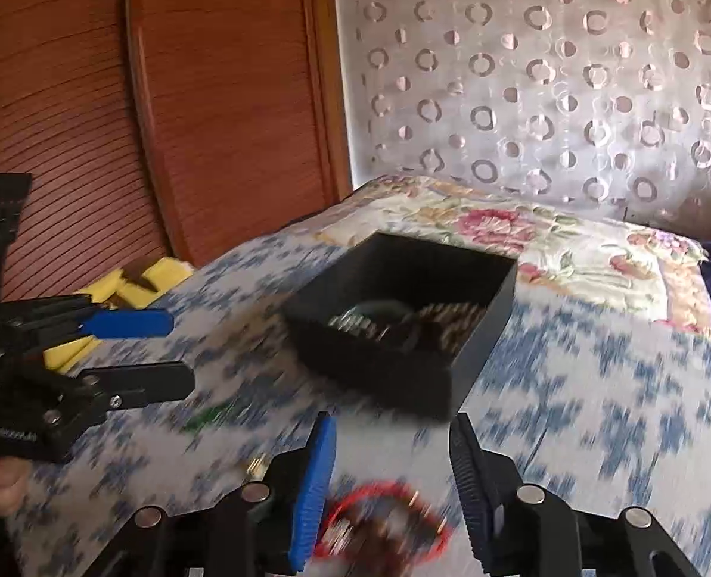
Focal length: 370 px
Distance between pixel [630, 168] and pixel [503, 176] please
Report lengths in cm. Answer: 74.3 centimeters
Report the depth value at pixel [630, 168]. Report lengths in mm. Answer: 1476 millimeters
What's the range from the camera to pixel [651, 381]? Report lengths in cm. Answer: 19.7 centimeters
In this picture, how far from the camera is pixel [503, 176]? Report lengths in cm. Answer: 193.2 centimeters
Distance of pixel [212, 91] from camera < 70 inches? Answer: yes
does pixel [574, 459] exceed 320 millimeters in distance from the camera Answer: no
